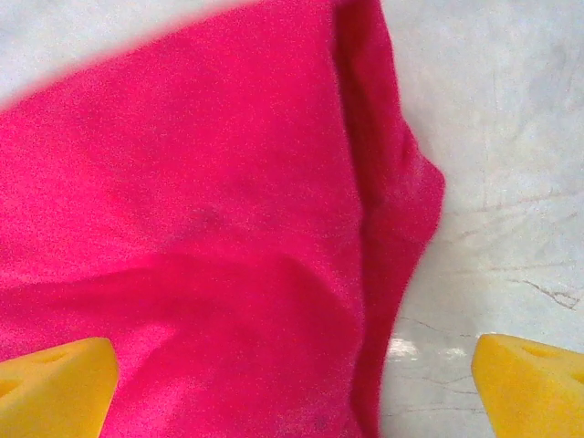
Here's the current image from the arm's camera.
At what distance from the camera does the spot at pixel (167,249) appear (mm)? -> approximately 138 millimeters
Between the spot at pixel (43,410) and the spot at pixel (441,177), how far is it (mm)? -> approximately 121 millimeters
Depth reading at the spot at pixel (43,410) (mm)? -> approximately 68 millimeters
I want to know how far the spot at pixel (408,298) is from the camera. (Unit: mm) -> approximately 131 millimeters
I want to know how far the spot at pixel (130,257) is from the camera. (Unit: mm) -> approximately 144 millimeters
Need depth of the spot at pixel (414,336) from the camera. (Unit: mm) -> approximately 133 millimeters
Is the spot at pixel (441,177) less than 260 millimeters from the camera? Return a boolean. -> true
